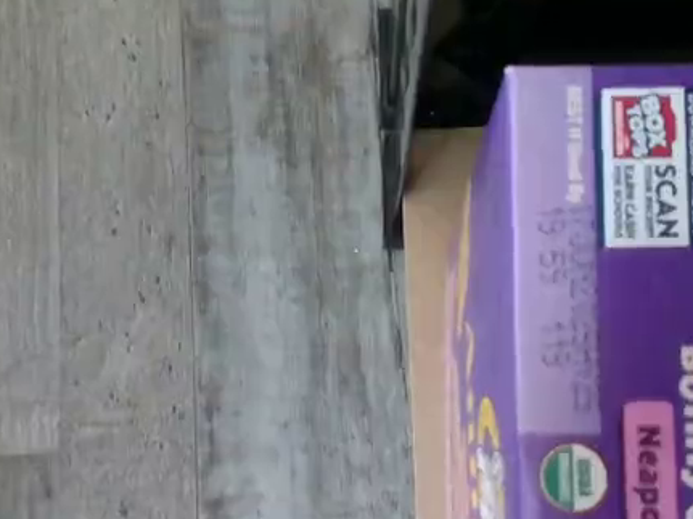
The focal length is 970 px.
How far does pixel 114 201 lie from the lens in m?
0.428

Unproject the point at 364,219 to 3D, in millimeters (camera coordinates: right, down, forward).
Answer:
(8, -18, 427)

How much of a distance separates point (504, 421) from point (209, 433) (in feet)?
0.901

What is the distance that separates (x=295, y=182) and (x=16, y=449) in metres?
0.163

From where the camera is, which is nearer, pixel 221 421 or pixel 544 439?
pixel 544 439

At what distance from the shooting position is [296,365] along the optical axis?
41.6cm

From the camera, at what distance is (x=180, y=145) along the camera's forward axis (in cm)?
43.2

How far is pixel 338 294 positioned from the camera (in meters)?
0.421

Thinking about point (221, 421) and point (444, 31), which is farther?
point (221, 421)

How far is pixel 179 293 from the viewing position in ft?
1.382

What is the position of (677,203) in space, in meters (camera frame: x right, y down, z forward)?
(0.050, -0.008, 0.145)

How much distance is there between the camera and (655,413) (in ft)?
0.461

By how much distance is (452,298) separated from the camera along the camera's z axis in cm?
28.5

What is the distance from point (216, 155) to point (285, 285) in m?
0.066

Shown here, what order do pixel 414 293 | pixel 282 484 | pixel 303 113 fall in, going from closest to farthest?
pixel 414 293 < pixel 282 484 < pixel 303 113

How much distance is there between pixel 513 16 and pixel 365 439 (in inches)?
7.87

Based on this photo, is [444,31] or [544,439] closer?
[544,439]

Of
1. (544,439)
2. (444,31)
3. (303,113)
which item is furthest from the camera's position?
(303,113)

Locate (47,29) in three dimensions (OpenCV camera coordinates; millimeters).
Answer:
(-133, -102, 441)

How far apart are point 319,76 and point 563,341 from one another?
0.312 meters

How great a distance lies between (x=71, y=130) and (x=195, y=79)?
0.059 meters

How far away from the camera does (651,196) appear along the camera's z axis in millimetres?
146

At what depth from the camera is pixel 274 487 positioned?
40.7cm
